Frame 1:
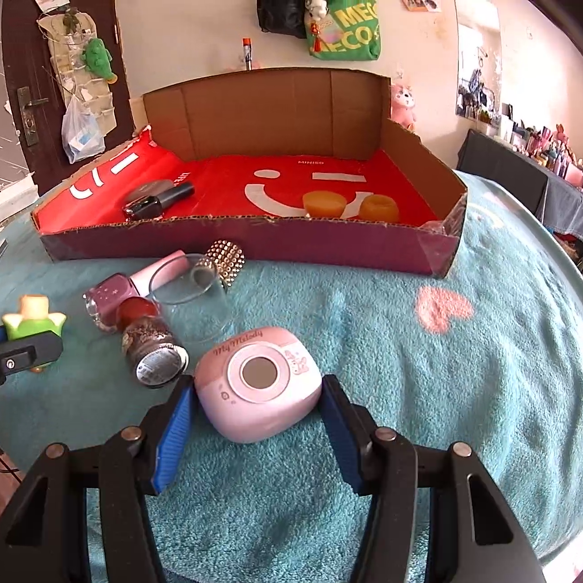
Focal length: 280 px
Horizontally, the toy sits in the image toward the left.
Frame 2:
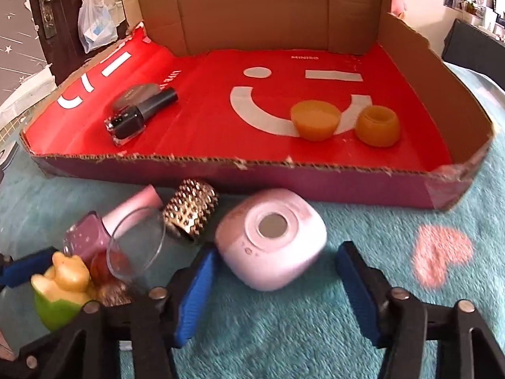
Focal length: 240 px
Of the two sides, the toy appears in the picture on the right.
